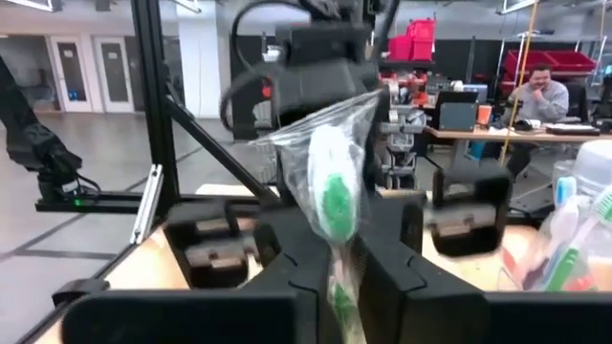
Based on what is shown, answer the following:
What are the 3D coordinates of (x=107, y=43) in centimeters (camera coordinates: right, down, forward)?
(-266.7, -174.6, 409.7)

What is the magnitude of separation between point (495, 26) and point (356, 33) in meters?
5.26

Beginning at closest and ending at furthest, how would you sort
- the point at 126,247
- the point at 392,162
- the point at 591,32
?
the point at 126,247 → the point at 392,162 → the point at 591,32

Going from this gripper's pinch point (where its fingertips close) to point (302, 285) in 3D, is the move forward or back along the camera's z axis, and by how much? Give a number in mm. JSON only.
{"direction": "back", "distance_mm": 50}

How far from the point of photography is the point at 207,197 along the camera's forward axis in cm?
66.5

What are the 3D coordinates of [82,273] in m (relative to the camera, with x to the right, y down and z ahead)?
(-1.281, 0.569, 1.750)

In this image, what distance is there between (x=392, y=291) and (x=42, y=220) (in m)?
3.08

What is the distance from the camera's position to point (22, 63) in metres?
4.12

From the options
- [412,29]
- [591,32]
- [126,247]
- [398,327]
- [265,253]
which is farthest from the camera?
[591,32]

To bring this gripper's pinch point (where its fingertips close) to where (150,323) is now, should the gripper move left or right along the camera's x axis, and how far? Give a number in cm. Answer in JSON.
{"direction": "left", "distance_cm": 2.9}

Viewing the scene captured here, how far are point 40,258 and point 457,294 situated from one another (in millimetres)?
2536

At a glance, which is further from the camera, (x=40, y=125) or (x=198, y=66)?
(x=198, y=66)

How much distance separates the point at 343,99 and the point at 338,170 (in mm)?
61

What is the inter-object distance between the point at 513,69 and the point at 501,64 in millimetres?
227

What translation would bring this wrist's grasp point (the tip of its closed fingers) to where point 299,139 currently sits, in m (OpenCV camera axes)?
(-0.013, -0.031, 0.004)

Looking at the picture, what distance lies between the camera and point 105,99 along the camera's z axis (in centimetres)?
428.3

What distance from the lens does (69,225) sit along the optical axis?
91.37 inches

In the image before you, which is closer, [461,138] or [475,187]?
[475,187]

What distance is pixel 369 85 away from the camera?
0.512 feet

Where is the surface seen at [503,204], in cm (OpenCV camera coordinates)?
(10.4, 1.6, 16.3)

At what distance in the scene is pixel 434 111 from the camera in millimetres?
2095

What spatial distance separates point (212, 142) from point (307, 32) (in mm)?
428

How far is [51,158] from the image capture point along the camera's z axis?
0.61 m

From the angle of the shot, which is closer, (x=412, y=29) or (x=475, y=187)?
(x=475, y=187)

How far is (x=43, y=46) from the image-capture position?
4.08m

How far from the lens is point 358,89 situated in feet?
0.49

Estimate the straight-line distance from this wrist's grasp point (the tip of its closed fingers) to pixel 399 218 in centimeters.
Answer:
4.9
